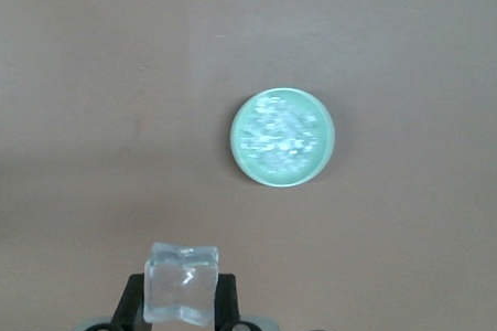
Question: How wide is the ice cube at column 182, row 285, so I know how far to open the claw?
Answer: roughly 2.4 centimeters

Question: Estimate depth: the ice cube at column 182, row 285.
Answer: roughly 14.2 centimeters

